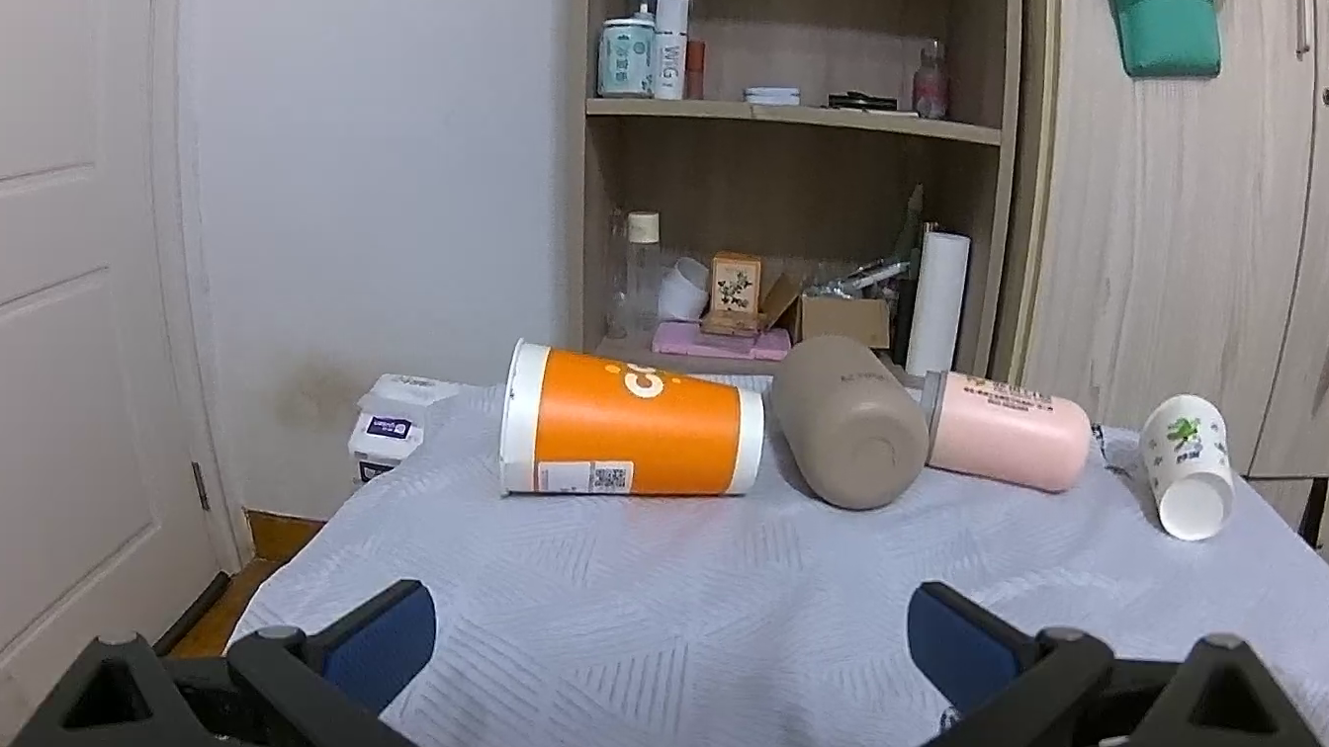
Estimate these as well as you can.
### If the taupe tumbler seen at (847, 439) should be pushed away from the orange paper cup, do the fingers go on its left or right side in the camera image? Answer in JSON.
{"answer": "left"}

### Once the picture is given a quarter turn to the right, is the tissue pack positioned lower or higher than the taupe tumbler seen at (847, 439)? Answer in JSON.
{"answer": "higher"}

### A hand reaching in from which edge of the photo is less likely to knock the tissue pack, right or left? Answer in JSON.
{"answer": "right"}

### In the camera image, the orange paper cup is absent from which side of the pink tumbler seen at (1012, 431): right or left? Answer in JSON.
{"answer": "right"}

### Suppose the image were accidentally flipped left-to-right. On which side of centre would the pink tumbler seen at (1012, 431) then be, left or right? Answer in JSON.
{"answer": "left"}

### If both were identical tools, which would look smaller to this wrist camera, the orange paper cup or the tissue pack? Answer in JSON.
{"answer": "the tissue pack"}

